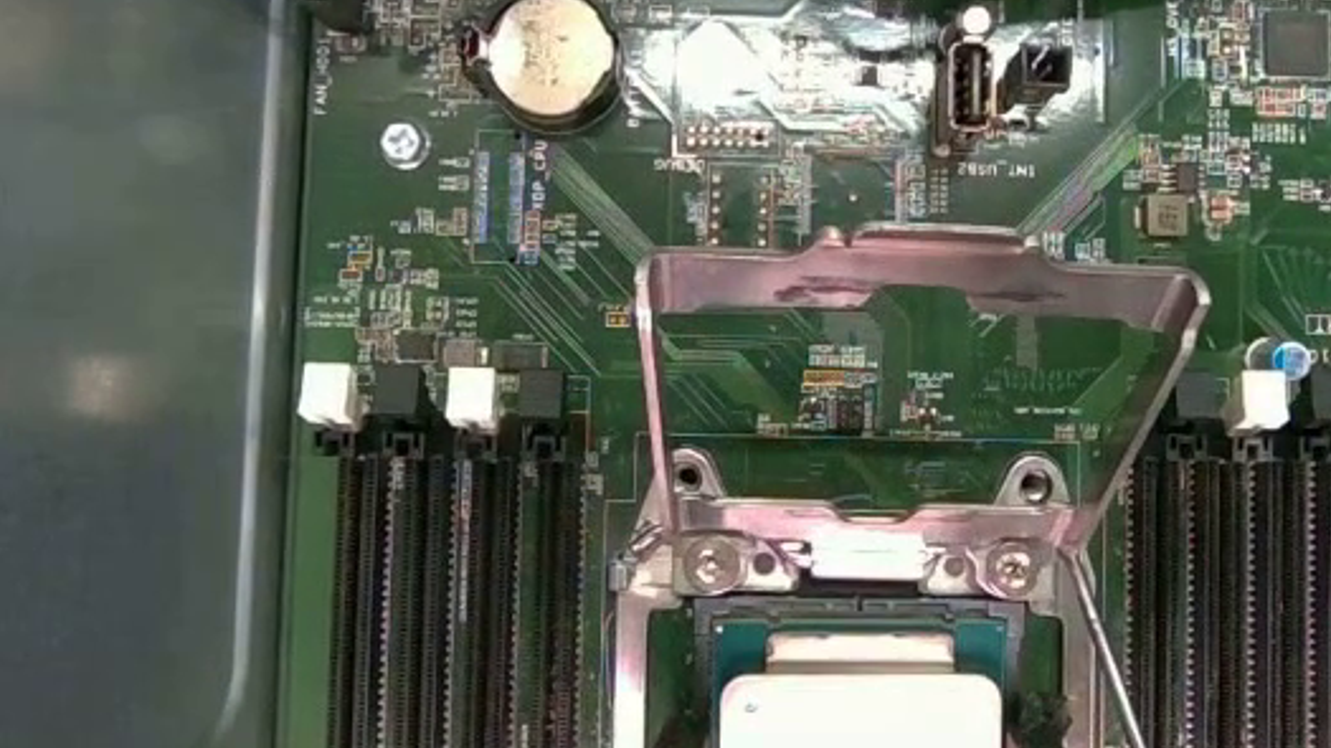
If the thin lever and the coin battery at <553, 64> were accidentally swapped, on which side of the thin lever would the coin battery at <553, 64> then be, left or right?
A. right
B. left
A
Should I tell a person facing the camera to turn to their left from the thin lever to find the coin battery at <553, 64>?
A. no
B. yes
A
